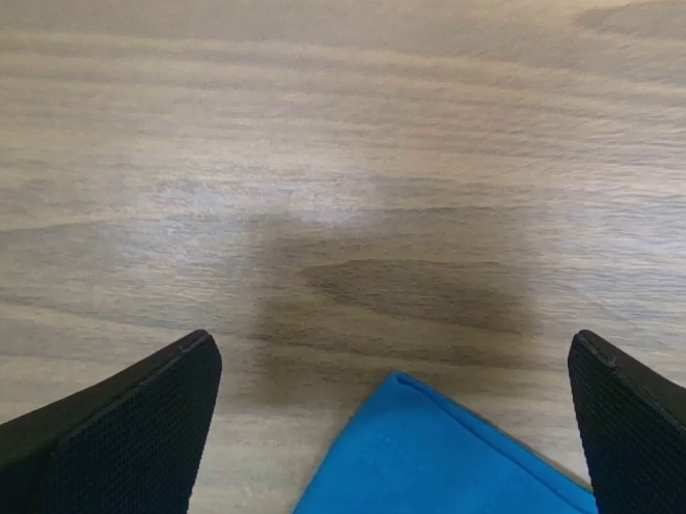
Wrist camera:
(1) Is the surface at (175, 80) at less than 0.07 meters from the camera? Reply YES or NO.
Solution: NO
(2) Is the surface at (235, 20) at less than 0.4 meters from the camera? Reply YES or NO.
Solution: YES
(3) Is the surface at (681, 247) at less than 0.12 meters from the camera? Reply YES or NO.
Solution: NO
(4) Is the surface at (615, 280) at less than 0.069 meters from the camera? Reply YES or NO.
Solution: NO
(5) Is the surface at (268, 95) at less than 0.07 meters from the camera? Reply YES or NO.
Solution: NO
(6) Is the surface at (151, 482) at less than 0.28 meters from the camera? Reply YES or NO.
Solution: YES
